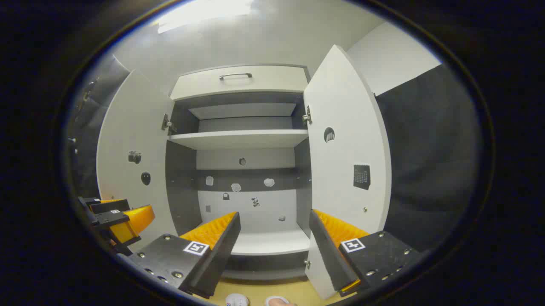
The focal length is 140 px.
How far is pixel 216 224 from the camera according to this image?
11.0 centimetres

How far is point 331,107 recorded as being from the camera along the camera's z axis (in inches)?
9.67

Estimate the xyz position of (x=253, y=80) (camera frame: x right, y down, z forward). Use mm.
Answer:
(-68, -289, 388)

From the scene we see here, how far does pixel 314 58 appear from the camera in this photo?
100.9cm

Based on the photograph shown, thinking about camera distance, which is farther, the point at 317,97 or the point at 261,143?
the point at 261,143

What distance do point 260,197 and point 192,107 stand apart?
0.54 meters

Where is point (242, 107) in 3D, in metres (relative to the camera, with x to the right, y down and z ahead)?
(-0.129, -0.228, 0.520)

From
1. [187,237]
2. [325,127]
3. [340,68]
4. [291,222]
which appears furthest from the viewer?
[291,222]

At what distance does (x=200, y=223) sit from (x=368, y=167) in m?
0.72

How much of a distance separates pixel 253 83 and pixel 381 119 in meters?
0.39

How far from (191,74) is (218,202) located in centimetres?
65.9

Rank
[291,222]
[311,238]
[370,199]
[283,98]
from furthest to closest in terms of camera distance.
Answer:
[291,222] > [283,98] > [311,238] > [370,199]

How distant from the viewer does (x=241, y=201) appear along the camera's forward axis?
1.962ft

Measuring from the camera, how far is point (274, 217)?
599mm

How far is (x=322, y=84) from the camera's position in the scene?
27.0 centimetres

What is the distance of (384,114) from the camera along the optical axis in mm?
762

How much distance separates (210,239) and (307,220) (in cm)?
45.0

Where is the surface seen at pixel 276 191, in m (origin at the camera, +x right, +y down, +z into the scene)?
(0.013, 0.184, 0.619)

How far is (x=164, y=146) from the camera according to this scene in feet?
1.10

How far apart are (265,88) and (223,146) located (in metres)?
0.32

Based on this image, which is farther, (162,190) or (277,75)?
(277,75)

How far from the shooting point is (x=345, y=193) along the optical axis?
0.681ft

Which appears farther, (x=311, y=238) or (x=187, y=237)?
(x=311, y=238)
